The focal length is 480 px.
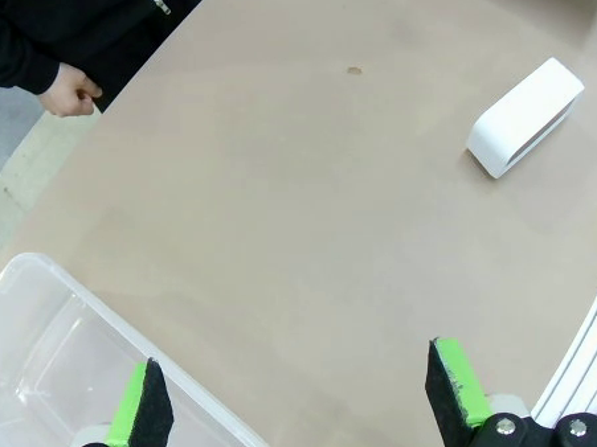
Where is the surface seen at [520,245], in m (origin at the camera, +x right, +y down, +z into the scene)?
(0.228, 0.022, 0.454)

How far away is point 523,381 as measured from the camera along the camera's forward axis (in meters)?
0.417

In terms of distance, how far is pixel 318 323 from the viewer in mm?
461

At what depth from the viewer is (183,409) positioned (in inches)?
17.93

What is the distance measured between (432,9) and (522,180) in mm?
242

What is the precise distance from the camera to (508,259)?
0.452 metres

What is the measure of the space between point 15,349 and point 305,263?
1.114ft

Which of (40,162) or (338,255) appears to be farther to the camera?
(40,162)

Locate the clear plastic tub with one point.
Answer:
[16, 353]

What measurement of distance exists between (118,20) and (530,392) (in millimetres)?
706

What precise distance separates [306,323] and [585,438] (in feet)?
1.269

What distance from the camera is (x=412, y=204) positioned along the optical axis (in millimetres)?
481

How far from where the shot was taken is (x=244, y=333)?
46.8 centimetres

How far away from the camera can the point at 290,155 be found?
20.23 inches

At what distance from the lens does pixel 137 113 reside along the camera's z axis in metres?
0.558

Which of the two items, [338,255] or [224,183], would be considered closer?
[338,255]

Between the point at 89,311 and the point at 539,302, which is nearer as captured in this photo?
the point at 539,302

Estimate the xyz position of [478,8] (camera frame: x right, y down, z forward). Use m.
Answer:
(0.231, -0.271, 0.536)
